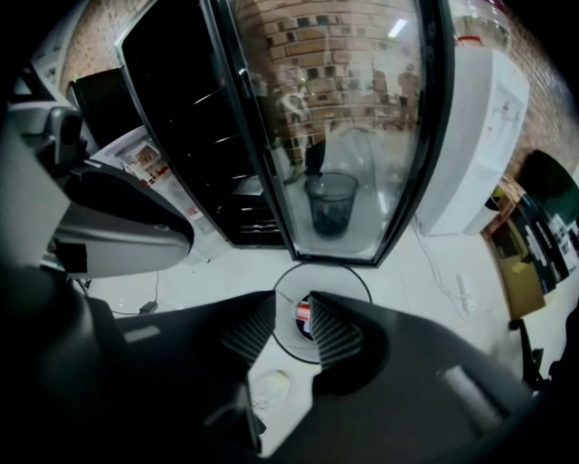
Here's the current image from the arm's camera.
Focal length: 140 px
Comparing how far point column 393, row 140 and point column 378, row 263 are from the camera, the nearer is point column 393, row 140.
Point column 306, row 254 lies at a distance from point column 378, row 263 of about 0.293m.
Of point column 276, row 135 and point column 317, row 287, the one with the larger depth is point column 317, row 287.
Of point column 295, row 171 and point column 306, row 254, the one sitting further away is point column 306, row 254.
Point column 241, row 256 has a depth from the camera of 0.704m.
